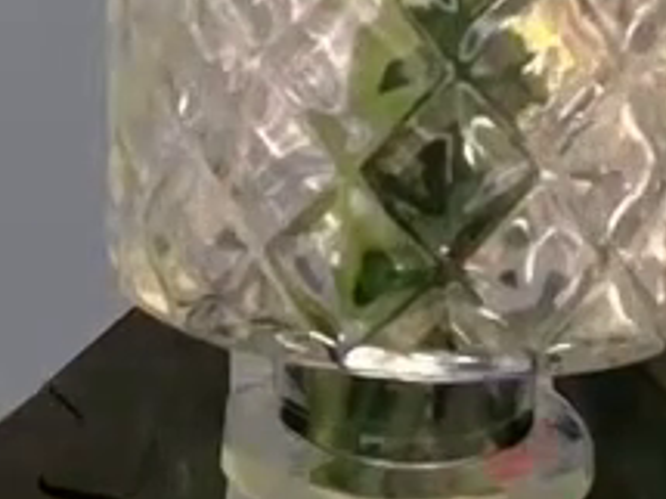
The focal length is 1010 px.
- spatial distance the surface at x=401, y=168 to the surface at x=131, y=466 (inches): 1.1
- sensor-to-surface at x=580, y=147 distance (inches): 3.1
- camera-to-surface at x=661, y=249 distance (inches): 3.3
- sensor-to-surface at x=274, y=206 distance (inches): 3.1
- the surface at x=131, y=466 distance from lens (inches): 2.7
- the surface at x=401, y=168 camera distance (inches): 3.0
